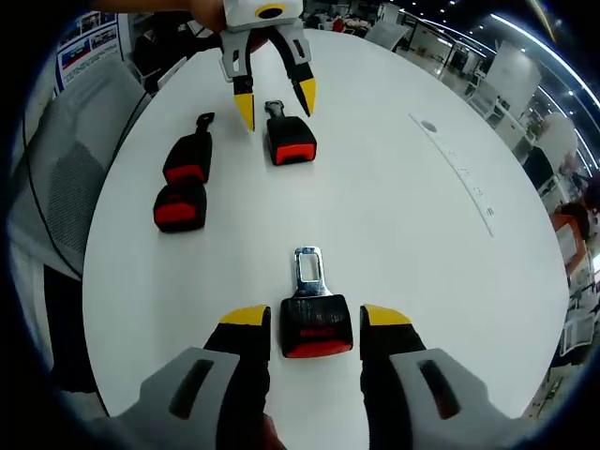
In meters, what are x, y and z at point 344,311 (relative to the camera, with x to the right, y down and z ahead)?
(0.026, 0.059, 0.123)

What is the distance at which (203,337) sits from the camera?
0.407 feet

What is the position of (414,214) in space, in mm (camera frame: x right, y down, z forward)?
(125, -12, 206)

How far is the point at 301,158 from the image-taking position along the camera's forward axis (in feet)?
0.706

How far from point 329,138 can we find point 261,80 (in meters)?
0.258

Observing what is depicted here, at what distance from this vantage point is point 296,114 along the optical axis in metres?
0.277

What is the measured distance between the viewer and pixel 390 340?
0.069 metres

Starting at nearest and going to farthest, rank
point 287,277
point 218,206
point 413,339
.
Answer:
point 413,339 < point 287,277 < point 218,206

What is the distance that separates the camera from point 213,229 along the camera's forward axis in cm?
17.2

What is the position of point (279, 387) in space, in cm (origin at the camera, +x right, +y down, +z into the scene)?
(-2.0, 12.3, 11.2)

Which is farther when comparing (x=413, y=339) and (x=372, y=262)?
(x=372, y=262)

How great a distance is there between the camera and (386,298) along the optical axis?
0.156 metres

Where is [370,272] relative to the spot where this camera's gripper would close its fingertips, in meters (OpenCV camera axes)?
(0.053, -0.019, 0.042)

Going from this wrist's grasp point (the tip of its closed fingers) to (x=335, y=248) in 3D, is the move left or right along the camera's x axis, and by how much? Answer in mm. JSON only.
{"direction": "right", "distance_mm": 22}

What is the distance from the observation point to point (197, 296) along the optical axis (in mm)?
140

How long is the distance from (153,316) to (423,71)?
1343 mm

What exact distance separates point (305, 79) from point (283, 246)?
0.190m

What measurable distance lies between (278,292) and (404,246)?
130 mm

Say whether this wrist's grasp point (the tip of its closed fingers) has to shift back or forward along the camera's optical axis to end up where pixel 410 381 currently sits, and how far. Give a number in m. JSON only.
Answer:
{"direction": "back", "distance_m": 0.082}

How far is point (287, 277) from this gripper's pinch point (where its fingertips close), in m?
0.043

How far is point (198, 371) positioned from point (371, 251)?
6.50 inches

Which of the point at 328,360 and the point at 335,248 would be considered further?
the point at 335,248

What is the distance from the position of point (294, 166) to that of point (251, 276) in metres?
0.130

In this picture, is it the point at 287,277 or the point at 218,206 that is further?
the point at 218,206

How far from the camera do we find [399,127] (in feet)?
0.991

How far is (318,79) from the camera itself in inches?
14.60

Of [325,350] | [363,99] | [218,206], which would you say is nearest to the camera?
[325,350]
